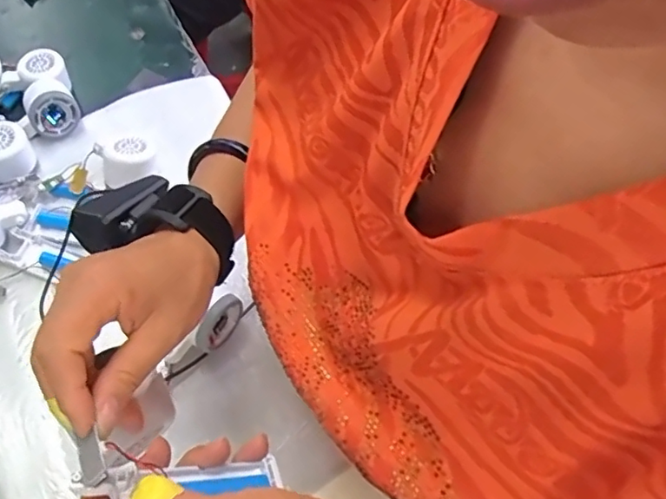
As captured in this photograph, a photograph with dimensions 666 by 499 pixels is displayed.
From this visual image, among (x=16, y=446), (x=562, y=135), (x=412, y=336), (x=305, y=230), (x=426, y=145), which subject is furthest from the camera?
(x=16, y=446)

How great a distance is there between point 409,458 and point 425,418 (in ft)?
0.064

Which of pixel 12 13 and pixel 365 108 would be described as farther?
pixel 12 13

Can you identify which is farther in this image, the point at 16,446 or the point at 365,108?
the point at 16,446

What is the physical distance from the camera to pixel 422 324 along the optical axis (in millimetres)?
235

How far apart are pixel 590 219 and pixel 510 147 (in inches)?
1.73

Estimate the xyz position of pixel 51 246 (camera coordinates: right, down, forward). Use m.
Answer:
(-0.293, -0.002, 0.552)

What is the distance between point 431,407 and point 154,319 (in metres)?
0.136

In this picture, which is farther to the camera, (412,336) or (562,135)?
(412,336)

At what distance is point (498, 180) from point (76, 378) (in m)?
0.196

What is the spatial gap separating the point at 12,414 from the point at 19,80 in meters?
0.409

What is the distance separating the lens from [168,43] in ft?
2.495

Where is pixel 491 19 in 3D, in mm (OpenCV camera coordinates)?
(50, -75, 192)

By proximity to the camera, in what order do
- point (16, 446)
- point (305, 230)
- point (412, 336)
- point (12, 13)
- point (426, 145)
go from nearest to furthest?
point (426, 145)
point (412, 336)
point (305, 230)
point (16, 446)
point (12, 13)

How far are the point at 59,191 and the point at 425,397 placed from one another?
49.7 cm

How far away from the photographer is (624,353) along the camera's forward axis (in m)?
0.190

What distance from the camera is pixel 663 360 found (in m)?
0.183

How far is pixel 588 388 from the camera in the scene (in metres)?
0.201

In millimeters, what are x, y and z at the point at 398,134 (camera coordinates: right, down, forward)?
(24, -45, 230)

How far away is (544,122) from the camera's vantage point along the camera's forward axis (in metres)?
0.195

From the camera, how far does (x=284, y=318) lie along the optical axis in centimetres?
29.3

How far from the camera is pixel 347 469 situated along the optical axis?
50.2cm

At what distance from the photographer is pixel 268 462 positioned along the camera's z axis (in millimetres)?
304
